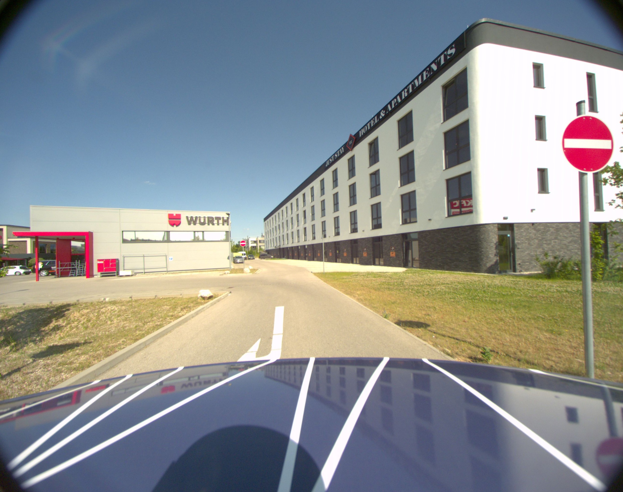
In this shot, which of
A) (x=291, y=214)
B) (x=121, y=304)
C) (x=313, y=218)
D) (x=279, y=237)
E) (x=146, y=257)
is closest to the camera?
(x=121, y=304)

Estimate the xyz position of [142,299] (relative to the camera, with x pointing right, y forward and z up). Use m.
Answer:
(-7.55, 9.68, -2.27)

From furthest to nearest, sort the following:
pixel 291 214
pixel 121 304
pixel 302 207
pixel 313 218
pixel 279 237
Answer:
pixel 279 237 → pixel 291 214 → pixel 302 207 → pixel 313 218 → pixel 121 304

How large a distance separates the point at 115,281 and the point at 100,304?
11100 mm

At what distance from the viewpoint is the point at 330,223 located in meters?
30.6

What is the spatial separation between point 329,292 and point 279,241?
52273mm

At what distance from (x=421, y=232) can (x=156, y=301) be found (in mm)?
16836

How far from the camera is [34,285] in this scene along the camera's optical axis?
674 inches

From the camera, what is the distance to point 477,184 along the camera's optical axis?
12643mm

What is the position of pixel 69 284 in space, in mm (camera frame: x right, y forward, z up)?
(-18964, 17040, -2810)

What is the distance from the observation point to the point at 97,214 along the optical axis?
2102 centimetres

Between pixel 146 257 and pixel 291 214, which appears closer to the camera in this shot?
pixel 146 257

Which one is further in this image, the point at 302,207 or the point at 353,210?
the point at 302,207

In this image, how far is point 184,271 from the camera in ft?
77.6

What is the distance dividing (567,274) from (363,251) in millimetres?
15349

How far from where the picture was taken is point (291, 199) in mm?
48254

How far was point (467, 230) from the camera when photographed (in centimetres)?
1328

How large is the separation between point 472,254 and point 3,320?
71.2ft

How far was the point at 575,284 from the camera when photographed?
8284 mm

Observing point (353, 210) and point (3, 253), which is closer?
point (3, 253)

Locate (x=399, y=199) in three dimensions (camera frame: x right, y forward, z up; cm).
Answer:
(727, 1844, 410)

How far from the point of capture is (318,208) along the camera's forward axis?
34404 millimetres

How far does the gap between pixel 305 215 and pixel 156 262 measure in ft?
82.2
